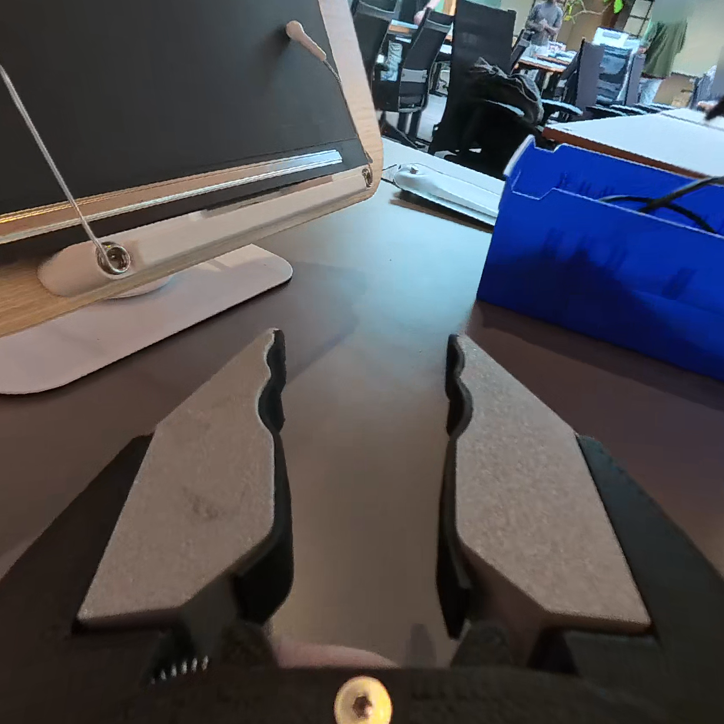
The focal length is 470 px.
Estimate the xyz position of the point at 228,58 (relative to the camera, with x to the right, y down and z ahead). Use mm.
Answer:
(-66, -149, 242)

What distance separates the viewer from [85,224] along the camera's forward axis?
0.528 feet

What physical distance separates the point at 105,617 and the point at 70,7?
0.702 feet

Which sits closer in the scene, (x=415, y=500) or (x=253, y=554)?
(x=253, y=554)

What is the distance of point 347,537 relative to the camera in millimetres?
201

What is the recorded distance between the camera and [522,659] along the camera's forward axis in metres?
0.065

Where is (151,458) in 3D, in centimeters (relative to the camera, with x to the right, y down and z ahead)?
(-3.8, 1.8, 8.7)

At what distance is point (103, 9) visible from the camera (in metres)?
0.191

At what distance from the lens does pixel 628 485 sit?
0.081 m

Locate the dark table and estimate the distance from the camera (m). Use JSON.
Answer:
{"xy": [384, 278], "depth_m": 0.409}

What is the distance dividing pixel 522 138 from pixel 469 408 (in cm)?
211.2

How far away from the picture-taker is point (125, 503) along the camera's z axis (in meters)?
0.078

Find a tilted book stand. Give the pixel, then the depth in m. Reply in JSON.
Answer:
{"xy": [66, 70], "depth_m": 0.177}

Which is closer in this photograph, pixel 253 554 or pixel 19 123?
pixel 253 554

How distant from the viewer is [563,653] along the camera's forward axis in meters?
0.058

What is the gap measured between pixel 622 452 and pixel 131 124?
30.1 centimetres

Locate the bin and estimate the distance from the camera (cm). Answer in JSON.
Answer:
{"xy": [659, 278], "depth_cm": 33.7}

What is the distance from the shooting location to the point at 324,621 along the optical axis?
17.1 cm

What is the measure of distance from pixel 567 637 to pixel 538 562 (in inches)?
0.42
